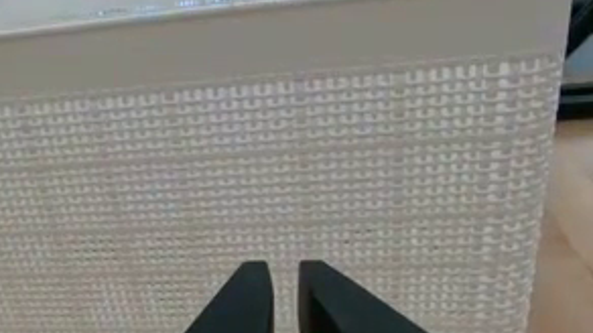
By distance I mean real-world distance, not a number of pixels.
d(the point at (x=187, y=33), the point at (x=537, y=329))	12 in
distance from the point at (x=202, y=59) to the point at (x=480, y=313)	5 in
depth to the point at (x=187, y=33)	8 in
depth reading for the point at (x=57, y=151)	9 in
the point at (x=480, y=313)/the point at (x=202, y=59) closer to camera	The point at (x=202, y=59)
